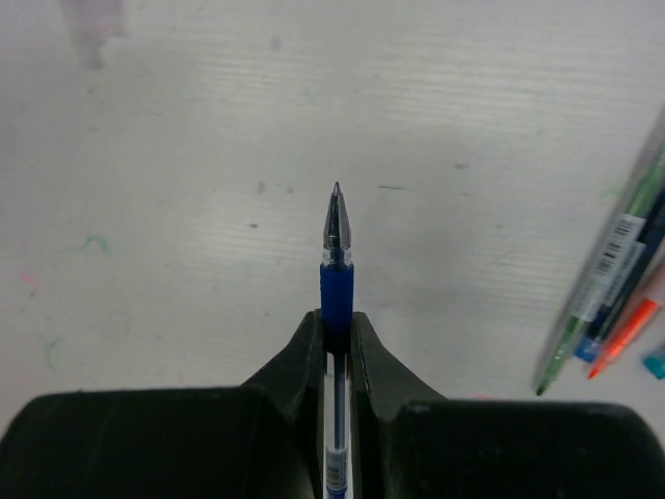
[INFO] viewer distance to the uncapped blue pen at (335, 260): 11.0 cm
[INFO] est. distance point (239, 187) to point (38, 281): 15.0 cm
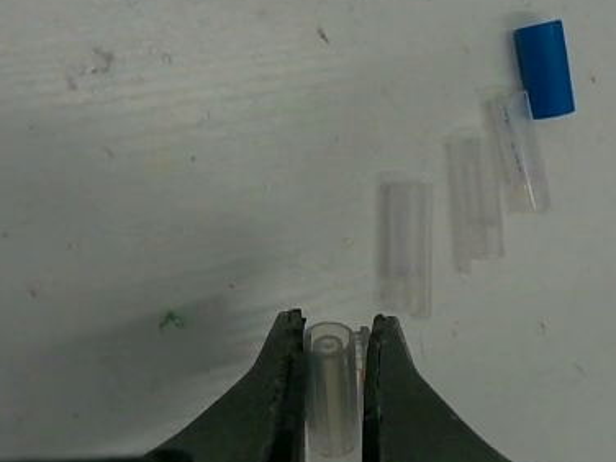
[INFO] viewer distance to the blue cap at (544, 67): 20.0 cm
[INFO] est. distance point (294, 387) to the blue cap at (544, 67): 15.0 cm
